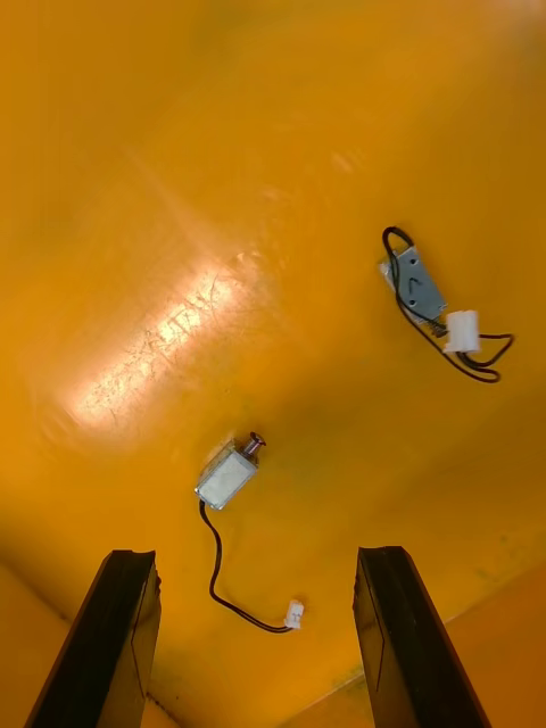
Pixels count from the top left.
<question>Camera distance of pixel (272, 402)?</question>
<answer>152 millimeters</answer>
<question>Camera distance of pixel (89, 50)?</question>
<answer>133 millimeters</answer>
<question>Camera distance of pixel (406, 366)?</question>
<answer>145 millimeters</answer>
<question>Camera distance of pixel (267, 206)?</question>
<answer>138 millimeters</answer>
